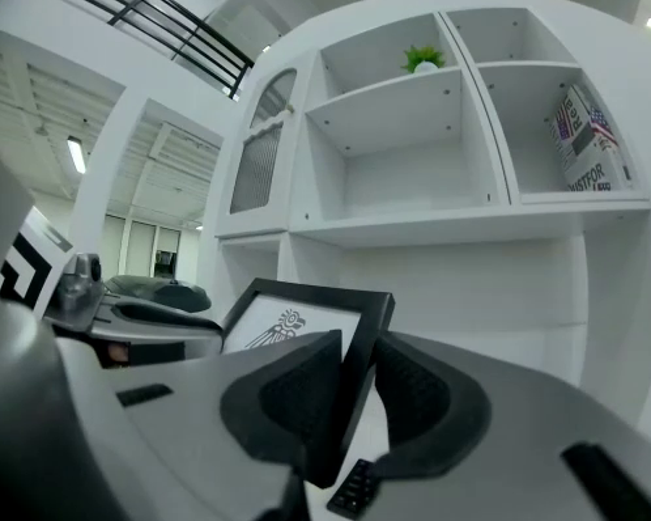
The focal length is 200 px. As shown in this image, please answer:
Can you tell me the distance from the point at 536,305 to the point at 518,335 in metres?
0.092

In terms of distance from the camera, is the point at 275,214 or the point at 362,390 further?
the point at 275,214

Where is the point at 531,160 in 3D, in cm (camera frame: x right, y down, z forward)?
(53.5, -25.2, 30.6)

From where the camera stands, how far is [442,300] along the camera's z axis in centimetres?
48.5

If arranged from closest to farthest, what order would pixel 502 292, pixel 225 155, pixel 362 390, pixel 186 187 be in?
pixel 362 390, pixel 502 292, pixel 225 155, pixel 186 187

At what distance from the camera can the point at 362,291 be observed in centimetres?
13.4

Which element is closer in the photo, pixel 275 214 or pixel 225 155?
pixel 275 214

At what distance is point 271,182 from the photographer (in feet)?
1.474

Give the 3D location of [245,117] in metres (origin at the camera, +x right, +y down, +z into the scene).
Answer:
(-0.312, -0.505, 0.598)

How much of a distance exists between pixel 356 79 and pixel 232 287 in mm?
846

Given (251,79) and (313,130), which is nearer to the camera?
(313,130)

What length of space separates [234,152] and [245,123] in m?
0.118

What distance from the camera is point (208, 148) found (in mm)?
2149

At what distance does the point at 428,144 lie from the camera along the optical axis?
0.480 m

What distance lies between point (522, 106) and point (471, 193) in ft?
0.883

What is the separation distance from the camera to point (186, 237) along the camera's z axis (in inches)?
225.28

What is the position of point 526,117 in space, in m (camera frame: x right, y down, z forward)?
(0.503, -0.358, 0.263)

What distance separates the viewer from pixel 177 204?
13.379 ft

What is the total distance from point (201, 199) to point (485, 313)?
4.751 m

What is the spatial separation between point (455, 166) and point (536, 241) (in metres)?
0.306

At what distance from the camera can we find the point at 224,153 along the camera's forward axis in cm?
153.9

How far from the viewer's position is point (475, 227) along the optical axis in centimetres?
27.7

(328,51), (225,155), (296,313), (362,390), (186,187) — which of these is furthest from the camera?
(186,187)
